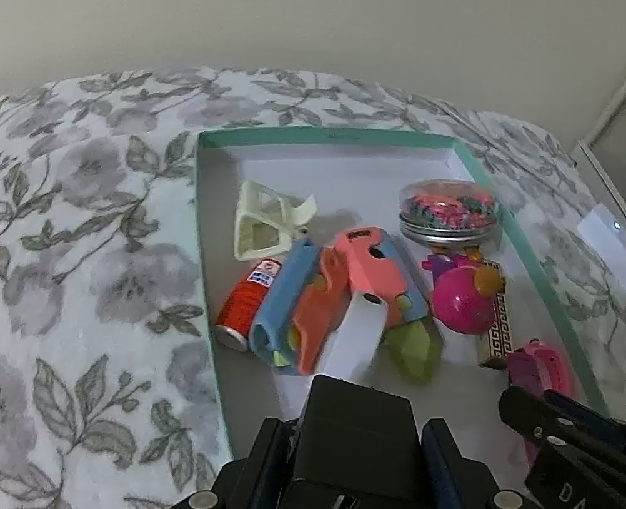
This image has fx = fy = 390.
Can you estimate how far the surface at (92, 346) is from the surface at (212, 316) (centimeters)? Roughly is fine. Somewhere around 8cm.
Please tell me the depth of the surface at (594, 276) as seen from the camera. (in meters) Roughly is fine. Looks like 0.31m.
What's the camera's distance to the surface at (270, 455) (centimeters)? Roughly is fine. That's 9cm.
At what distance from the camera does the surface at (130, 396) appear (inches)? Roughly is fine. It's about 7in away.
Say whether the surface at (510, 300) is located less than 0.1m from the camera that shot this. no
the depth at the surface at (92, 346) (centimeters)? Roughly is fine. 19cm, roughly.
